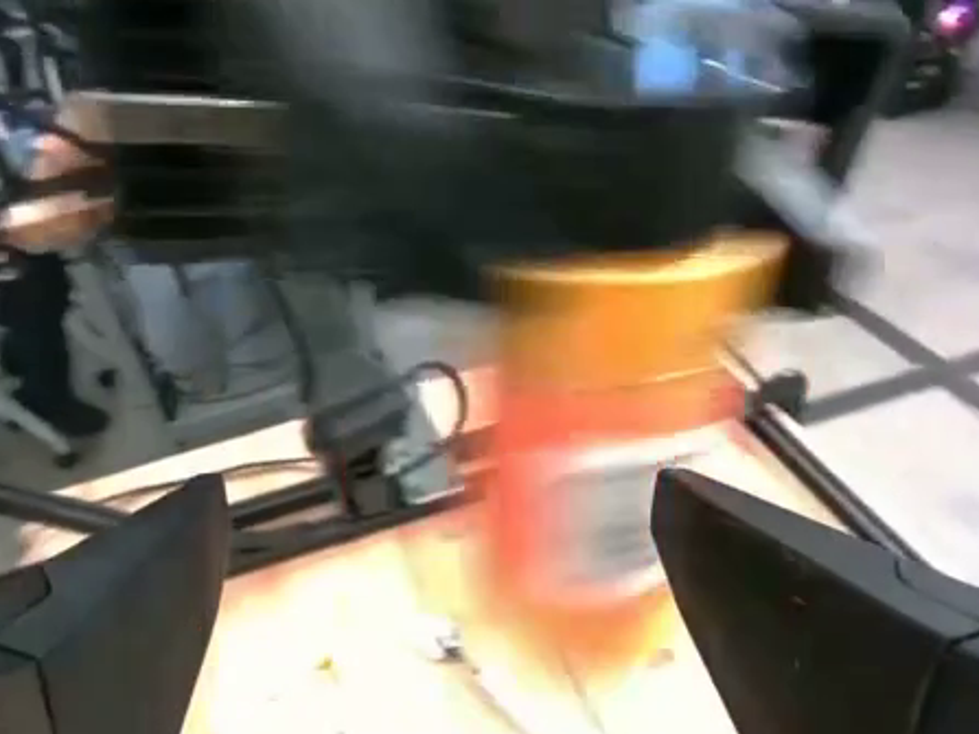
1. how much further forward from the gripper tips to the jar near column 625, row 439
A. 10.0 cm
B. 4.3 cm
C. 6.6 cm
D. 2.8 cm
D
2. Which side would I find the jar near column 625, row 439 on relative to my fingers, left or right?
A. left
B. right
B
